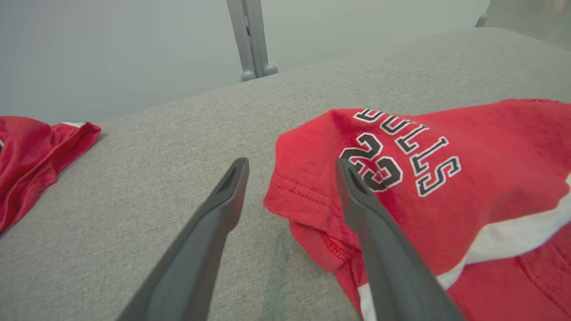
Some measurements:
Input: Is the stitched hem seen at column 304, row 189 farther from the camera than the surface at column 136, row 185? Yes or no?
Output: no
Input: Which is nearer in depth, the surface at column 223, row 128 or the surface at column 419, row 44?
Output: surface at column 223, row 128
Input: How far is the stitched hem seen at column 304, row 189 away from the surface at column 76, row 36? Use inches.
Output: 22.6
Input: Camera distance of the surface at column 171, row 266? Use inches.
Output: 2.3
Input: I'm trying to figure out if the surface at column 76, row 36 or the surface at column 266, row 31 is closer to the camera. Which?
Output: surface at column 76, row 36
Input: Estimate the distance from the camera to the surface at column 79, row 39. Use inches.
Output: 16.2
Input: Estimate how far the surface at column 171, row 266 lies from the surface at column 79, row 39 in the physical scene. Use inches.
Output: 22.9
